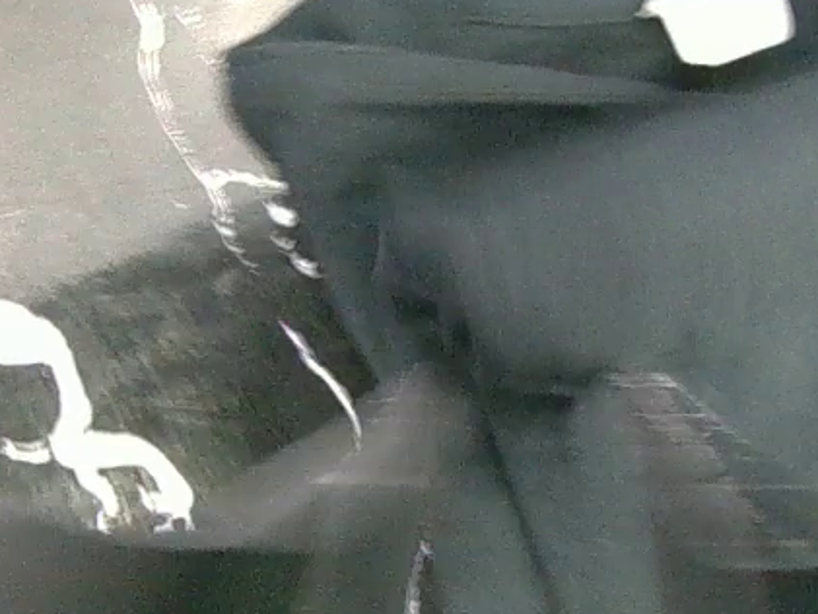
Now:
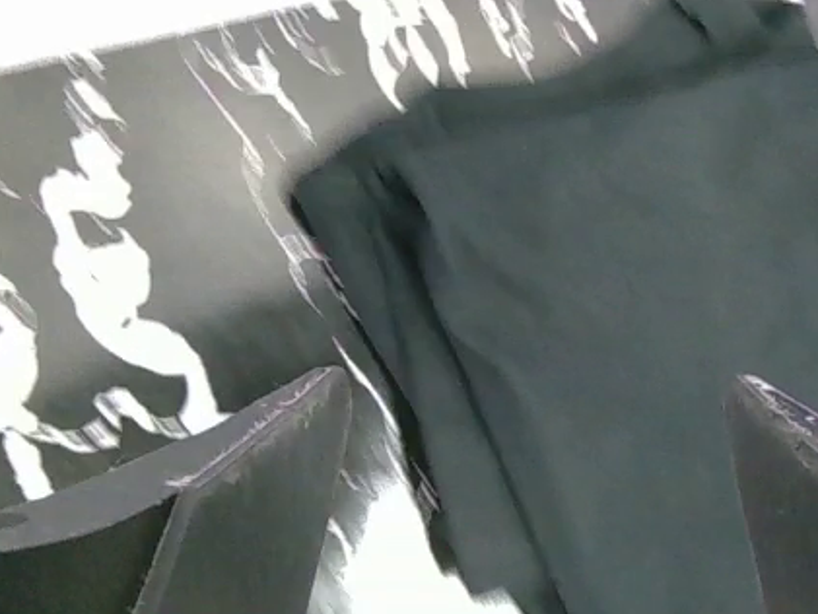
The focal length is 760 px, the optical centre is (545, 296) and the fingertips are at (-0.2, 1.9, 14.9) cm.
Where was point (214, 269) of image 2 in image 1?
[81, 196]
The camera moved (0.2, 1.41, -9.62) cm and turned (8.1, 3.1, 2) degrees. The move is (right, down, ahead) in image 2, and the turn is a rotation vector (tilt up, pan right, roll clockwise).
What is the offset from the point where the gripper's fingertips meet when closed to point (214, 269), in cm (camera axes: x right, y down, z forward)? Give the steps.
Same point in image 1: (81, 196)
Lens distortion: small
With the camera's turn undone = (81, 196) rotated by (-8.1, -3.1, -2) degrees = (25, 320)
Shift in x = 25 - 214 = -189 px
Pixels from centre = 25 - 545 = -520 px
Depth = (focal length × move right - pixels from centre × move ahead) / shift = (760 × 0.2 - (-520) × (-9.62)) / (-189) = (152 - 5002.4) / (-189) = -4850.4 / (-189) = 25.7 cm
Right of the camera = (x - centre x) × depth / focal length = (214 - 545) × 25.7 / 760 = -11.2 cm
Down from the camera = (y - centre y) × depth / focal length = (269 - 296) × 25.7 / 760 = -0.9 cm
Offset = (right, down, depth) - fingertips = (-11.2, -0.9, 25.7) - (-0.2, 1.9, 14.9) = (-11.0, -2.8, 10.8) cm
If I closed now, would that point be between the fingertips? no
